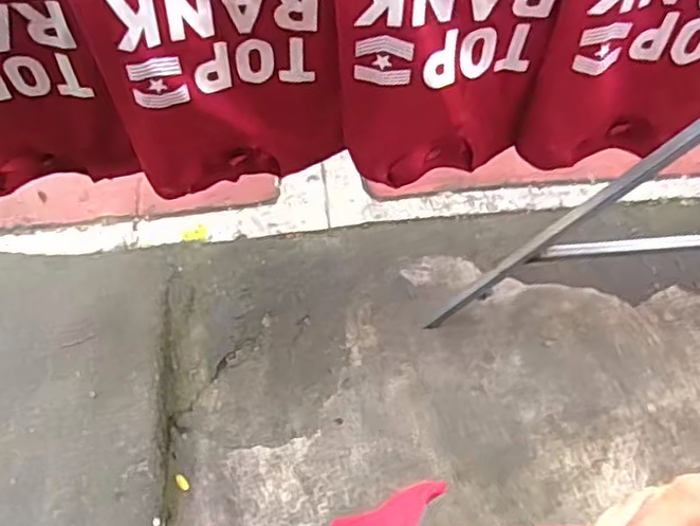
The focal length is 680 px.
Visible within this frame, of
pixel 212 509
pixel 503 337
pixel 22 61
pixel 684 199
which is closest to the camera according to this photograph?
pixel 22 61

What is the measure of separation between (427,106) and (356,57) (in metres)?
0.11

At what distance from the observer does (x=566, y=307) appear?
128.9 cm

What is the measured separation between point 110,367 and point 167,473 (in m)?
0.21

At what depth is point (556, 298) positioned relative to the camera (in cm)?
129.6

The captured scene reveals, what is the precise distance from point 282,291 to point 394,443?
348mm

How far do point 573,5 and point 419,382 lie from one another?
69.2cm

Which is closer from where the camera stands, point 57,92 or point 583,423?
point 57,92

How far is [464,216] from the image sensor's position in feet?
4.52

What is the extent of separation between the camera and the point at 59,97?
83.7cm

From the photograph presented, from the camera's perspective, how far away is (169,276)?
1.31 meters

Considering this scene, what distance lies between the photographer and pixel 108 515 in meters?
1.06

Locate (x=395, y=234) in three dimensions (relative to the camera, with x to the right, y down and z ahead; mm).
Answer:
(90, -56, 1351)

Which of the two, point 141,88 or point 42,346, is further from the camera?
point 42,346

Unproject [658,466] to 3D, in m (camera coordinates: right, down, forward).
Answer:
(0.520, 0.343, 1.177)

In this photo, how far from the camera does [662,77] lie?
0.88 meters

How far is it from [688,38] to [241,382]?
0.87 meters

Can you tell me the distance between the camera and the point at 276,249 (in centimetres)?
134.1

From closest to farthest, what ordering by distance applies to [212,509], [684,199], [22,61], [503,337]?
[22,61] → [212,509] → [503,337] → [684,199]

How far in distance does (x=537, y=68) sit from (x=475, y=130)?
11.5 cm

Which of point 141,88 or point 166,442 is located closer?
point 141,88

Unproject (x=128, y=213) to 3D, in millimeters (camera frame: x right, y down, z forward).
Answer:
(-464, -104, 1412)

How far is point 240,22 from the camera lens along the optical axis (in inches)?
29.94
